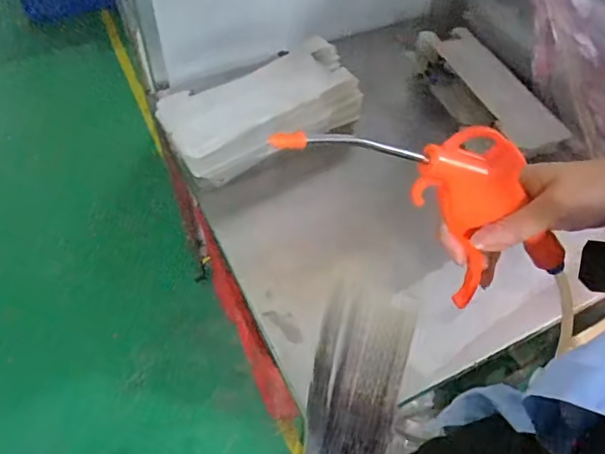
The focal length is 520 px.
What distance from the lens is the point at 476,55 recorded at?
1.046 metres

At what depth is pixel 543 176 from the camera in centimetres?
32.5

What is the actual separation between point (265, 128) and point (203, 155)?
102mm

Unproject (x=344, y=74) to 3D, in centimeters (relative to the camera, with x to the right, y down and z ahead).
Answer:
(7.2, -26.3, 88.6)

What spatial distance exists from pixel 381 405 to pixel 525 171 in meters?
0.169

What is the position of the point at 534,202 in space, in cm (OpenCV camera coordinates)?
(14.8, -1.6, 32.8)

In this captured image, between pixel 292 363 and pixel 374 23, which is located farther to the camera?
pixel 374 23

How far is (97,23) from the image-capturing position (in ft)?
8.055

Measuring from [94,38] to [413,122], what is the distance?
6.679ft

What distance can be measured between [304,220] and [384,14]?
82.9 cm

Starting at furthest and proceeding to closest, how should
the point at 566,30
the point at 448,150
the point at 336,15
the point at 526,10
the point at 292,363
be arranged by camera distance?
1. the point at 336,15
2. the point at 526,10
3. the point at 566,30
4. the point at 292,363
5. the point at 448,150

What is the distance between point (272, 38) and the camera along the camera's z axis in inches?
43.25

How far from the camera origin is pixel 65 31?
2435mm

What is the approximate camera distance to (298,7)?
4.985 feet

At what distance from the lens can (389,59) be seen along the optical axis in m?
1.052

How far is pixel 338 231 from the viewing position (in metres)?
1.016

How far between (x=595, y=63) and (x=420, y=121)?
0.321 meters

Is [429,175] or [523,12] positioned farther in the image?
[523,12]

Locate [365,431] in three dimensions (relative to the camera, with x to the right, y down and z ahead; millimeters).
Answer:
(34, 110, 278)

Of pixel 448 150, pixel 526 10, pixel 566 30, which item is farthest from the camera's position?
pixel 526 10

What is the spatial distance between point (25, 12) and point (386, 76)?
202.8 centimetres

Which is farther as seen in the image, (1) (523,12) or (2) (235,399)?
(2) (235,399)

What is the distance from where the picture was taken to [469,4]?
106.1 centimetres
